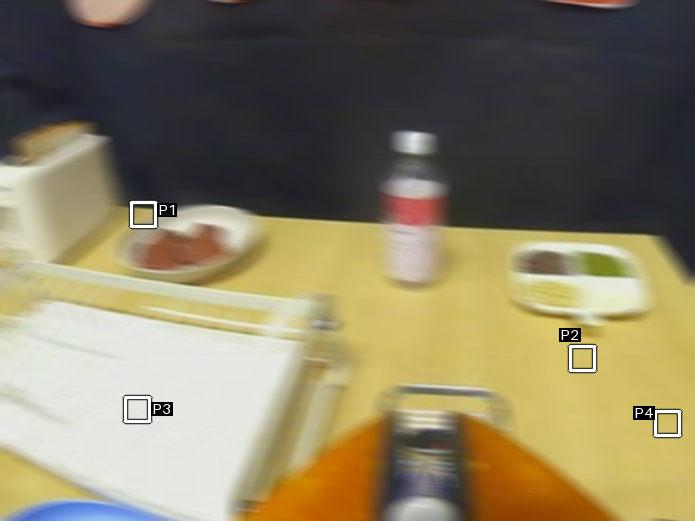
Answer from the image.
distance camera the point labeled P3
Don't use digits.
thirty-seven centimetres
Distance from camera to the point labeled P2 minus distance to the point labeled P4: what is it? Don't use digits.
nine centimetres
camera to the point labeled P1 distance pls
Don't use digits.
seventy-three centimetres
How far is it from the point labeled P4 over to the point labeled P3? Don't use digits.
forty-four centimetres
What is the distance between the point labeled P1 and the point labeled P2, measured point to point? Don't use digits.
sixty-six centimetres
